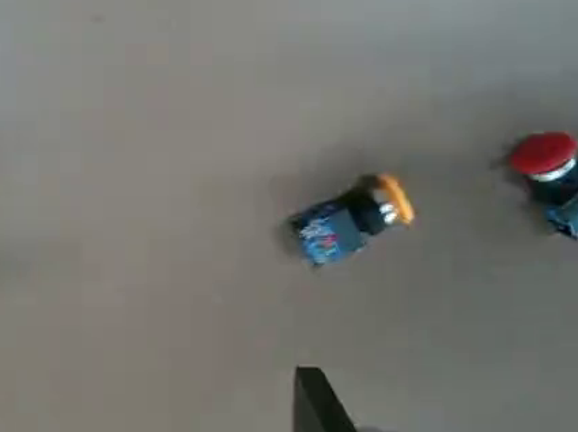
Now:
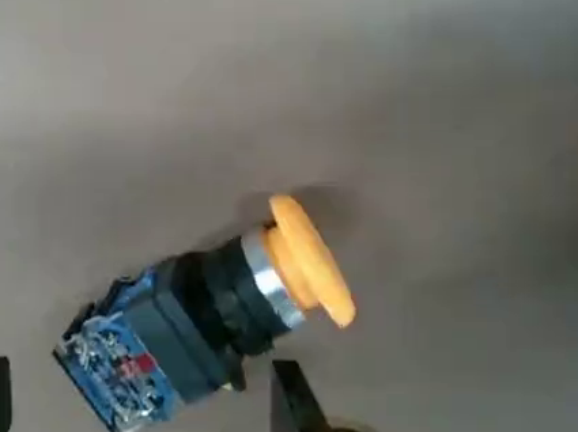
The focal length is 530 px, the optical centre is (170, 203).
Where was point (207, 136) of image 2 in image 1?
[354, 151]
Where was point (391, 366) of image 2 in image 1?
[418, 248]
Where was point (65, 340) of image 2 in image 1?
[301, 229]
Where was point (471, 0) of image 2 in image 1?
[459, 104]
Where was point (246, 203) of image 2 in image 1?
[366, 178]
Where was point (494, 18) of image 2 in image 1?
[466, 110]
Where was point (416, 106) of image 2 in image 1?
[436, 142]
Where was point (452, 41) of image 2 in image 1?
[451, 118]
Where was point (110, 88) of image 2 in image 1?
[317, 130]
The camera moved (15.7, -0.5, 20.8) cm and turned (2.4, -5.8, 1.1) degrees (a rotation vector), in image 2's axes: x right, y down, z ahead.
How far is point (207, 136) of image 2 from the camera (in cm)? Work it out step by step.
Same point in image 1: (354, 151)
Lens distortion: small
Without the rotation = (354, 151) rotated by (-2.4, 5.8, -1.1) degrees = (415, 167)
Disparity in x = 415 - 207 = 208 px
Pixels from centre = 415 - 170 = 245 px
Depth = (focal length × move right - pixels from centre × move ahead) / disparity = (530 × 15.7 - 245 × 20.8) / 208 = (8321 - 5096) / 208 = 3225 / 208 = 15.5 cm
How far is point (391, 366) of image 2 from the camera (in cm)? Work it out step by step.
Same point in image 1: (418, 248)
Lens distortion: small
Without the rotation = (418, 248) rotated by (-2.4, 5.8, -1.1) degrees = (489, 268)
Disparity in x = 489 - 391 = 98 px
Pixels from centre = 489 - 170 = 319 px
Depth = (focal length × move right - pixels from centre × move ahead) / disparity = (530 × 15.7 - 319 × 20.8) / 98 = (8321 - 6635.2) / 98 = 1685.8 / 98 = 17.2 cm
